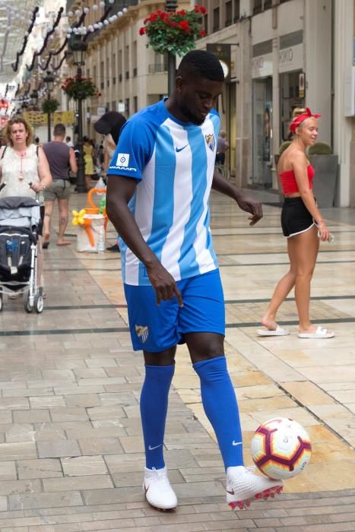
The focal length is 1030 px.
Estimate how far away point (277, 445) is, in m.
3.897
